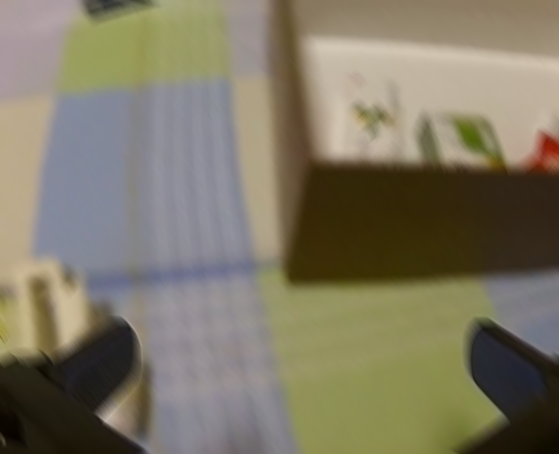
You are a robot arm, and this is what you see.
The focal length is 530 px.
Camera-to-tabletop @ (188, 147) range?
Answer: Looks like 14.8 inches.
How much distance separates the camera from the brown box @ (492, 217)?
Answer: I'd say 10.7 inches.
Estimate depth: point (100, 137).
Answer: 14.7 inches or so.
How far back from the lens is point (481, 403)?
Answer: Depth: 11.5 inches.
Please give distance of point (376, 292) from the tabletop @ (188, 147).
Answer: My estimate is 6.6 inches.
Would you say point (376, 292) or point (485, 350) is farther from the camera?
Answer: That would be point (376, 292).
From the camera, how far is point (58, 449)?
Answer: I'd say 2.7 inches.
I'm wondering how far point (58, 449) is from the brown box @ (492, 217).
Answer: It's about 10.0 inches.
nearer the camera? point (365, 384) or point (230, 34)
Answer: Point (365, 384) sits closer.
